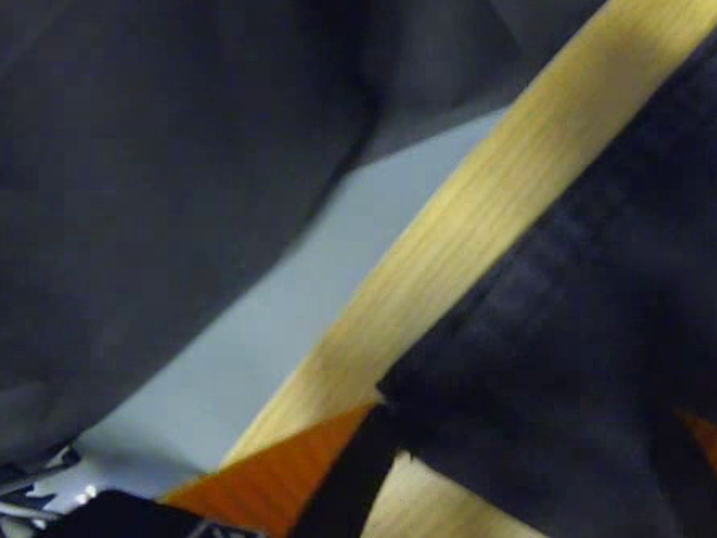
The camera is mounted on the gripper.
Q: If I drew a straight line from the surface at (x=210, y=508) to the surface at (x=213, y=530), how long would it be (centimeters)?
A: 1.3 cm
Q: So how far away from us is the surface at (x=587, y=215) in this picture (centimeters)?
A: 12.8 cm
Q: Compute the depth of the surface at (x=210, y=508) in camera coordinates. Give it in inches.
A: 3.8 in
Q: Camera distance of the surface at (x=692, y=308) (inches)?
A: 4.6 in
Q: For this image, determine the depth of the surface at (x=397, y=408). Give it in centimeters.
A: 15.0 cm
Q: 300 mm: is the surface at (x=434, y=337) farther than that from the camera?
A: no
